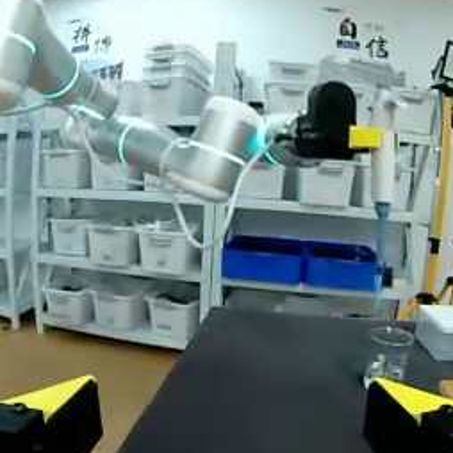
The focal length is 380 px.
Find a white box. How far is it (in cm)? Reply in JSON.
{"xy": [321, 186], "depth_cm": 180.3}
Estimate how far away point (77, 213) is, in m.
2.590
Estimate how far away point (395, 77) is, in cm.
216.0
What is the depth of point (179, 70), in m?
1.865
